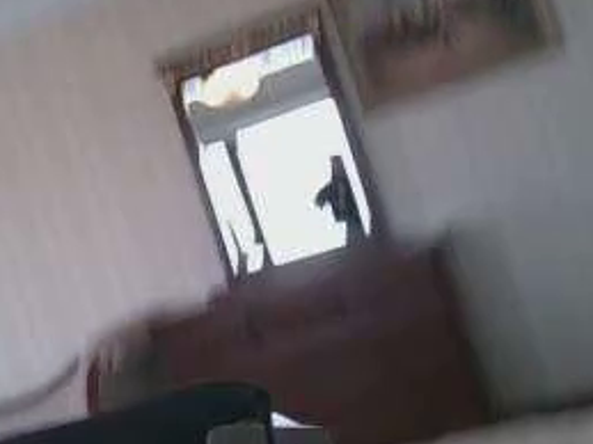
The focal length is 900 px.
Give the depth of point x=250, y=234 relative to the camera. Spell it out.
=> three hundred seventy-six centimetres
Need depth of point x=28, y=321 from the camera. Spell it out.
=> four hundred four centimetres
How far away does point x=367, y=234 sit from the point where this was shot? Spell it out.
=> three hundred sixty-seven centimetres
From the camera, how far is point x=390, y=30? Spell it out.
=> three hundred fifty-nine centimetres
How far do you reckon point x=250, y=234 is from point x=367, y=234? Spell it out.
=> forty-nine centimetres
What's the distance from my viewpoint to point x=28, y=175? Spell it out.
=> three hundred ninety-seven centimetres
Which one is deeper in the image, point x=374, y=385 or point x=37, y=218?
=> point x=37, y=218
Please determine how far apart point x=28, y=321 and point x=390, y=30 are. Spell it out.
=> two hundred six centimetres
